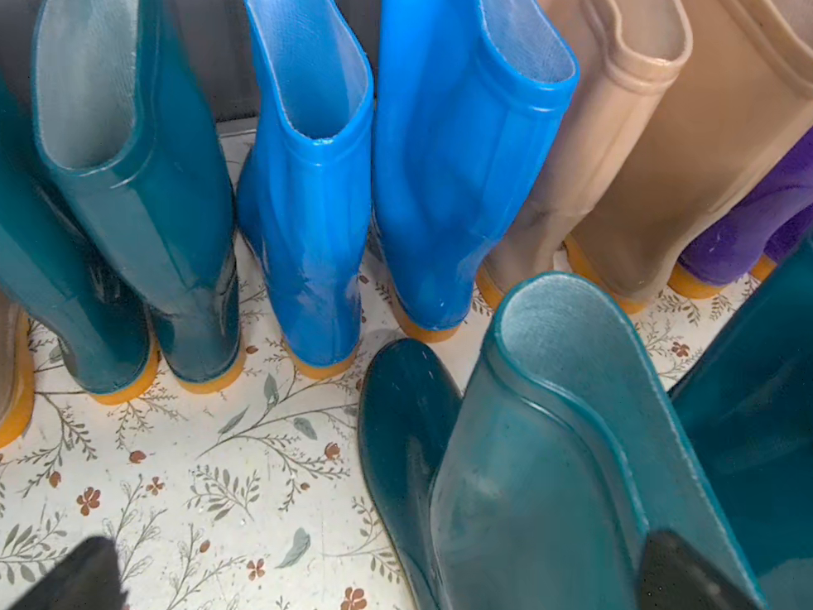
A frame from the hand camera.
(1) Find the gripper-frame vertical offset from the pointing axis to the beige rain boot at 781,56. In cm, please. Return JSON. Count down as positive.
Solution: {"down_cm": -4.0}
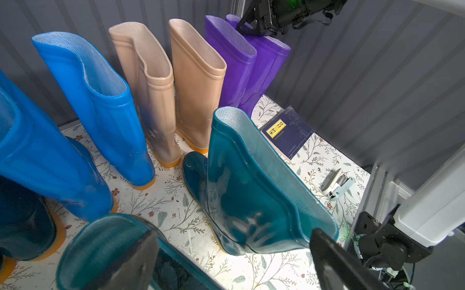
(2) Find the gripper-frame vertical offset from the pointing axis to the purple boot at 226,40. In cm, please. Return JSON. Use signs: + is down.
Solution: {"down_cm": -11.4}
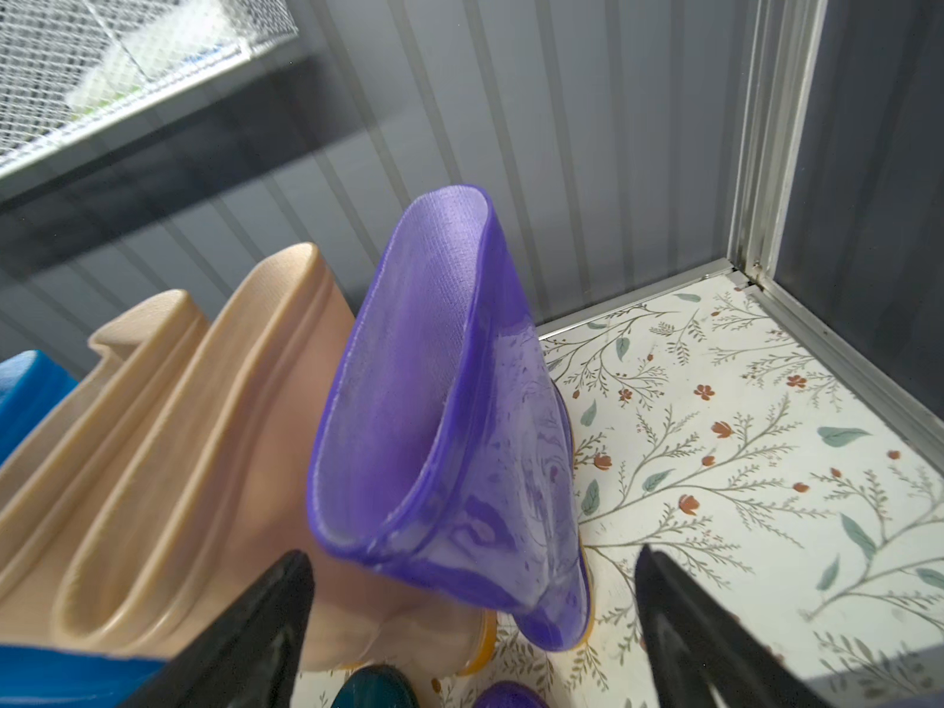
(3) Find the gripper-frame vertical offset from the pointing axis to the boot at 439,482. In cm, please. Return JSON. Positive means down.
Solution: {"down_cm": -1.8}
